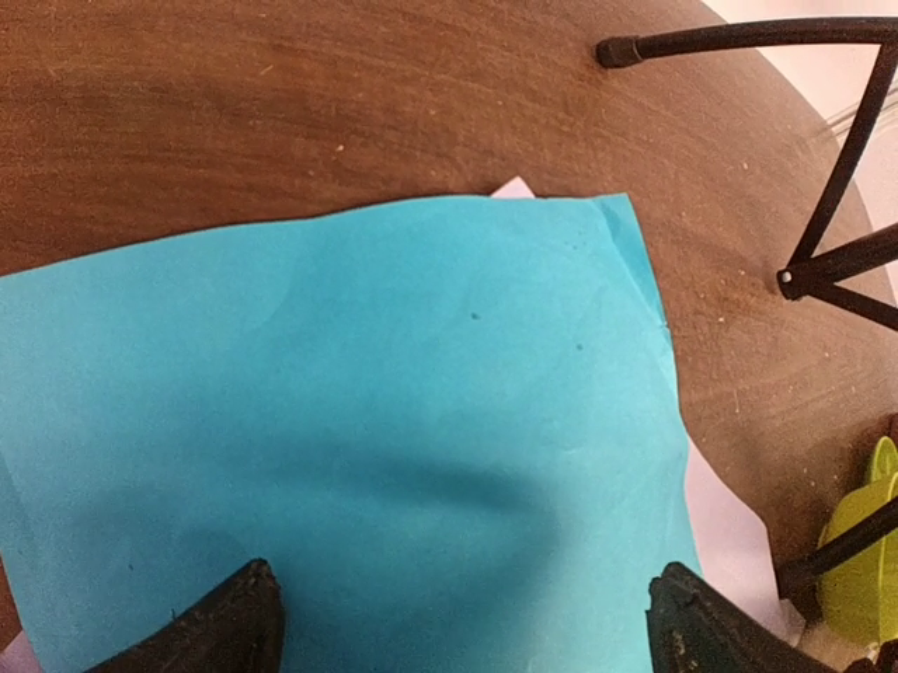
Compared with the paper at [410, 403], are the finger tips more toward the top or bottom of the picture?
Bottom.
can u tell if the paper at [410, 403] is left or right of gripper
Left.
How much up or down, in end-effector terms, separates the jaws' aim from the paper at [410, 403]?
1in up.
